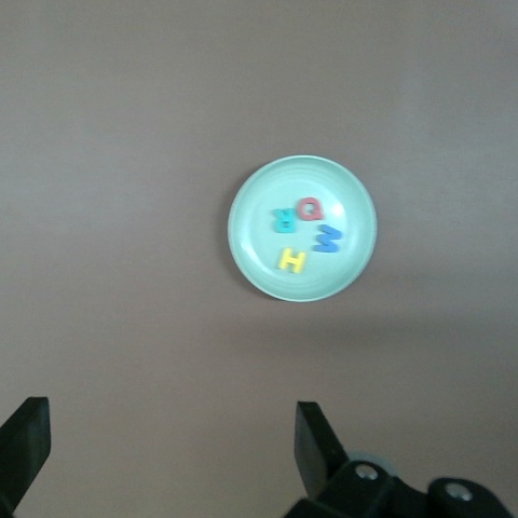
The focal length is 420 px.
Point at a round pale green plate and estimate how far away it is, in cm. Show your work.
Pixel: (302, 216)
Edge pixels: (228, 228), (376, 228)
Size in pixels = 376 - 228 = 148 px
Actual size ≈ 20.3 cm
Depth = focal length · actual size / size in pixels = 420 · 20.3 / 148 = 57.6 cm
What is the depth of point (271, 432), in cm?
62.6
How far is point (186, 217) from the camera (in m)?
0.598
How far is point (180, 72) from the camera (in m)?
0.579
